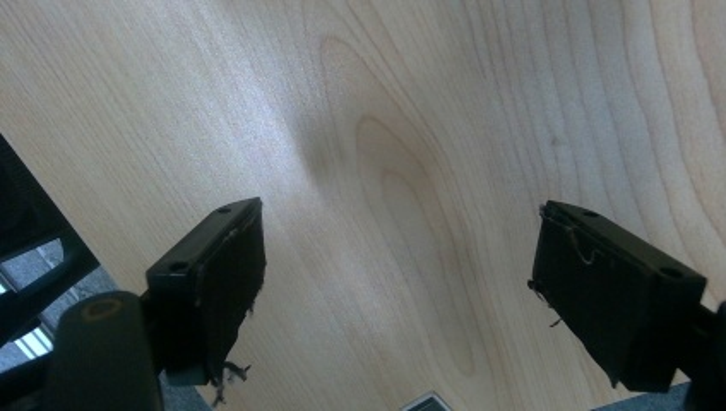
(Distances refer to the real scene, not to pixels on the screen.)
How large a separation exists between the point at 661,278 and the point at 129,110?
0.159 meters

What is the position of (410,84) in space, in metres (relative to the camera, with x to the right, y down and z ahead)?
(0.017, -0.042, 0.130)

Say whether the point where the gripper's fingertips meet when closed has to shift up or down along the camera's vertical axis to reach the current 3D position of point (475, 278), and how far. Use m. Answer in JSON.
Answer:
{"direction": "down", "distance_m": 0.024}

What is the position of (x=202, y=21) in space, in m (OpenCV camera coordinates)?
(-0.053, -0.061, 0.124)

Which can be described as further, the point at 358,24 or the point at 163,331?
the point at 358,24

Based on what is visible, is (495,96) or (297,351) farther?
(297,351)

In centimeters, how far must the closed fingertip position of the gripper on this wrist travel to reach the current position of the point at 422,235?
4.0

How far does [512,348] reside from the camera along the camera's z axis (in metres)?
0.167

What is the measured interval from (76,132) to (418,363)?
0.168 meters

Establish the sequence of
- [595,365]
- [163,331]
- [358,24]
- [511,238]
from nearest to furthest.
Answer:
[163,331] < [358,24] < [511,238] < [595,365]

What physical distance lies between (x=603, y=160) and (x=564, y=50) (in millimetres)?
44

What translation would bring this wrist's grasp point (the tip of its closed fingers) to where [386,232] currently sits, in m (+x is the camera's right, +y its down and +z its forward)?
(0.001, 0.004, 0.036)

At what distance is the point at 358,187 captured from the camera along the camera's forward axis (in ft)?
0.468

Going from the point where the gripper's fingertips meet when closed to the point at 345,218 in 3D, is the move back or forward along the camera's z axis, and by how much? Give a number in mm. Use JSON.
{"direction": "forward", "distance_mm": 34}

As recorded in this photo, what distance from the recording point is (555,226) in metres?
0.091

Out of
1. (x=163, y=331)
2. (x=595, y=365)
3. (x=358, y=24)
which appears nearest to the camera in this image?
(x=163, y=331)

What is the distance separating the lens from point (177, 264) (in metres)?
0.066

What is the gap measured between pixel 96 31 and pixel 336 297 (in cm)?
13.0

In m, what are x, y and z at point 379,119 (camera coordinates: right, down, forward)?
(0.006, -0.031, 0.134)

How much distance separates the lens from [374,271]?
0.506 feet

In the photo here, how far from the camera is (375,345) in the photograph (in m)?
0.167

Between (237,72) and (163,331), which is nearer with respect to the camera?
(163,331)

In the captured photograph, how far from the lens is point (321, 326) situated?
16.3 centimetres

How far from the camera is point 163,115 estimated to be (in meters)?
0.134

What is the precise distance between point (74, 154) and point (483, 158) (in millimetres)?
153

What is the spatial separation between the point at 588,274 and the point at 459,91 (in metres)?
0.076

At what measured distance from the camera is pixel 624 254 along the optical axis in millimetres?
70
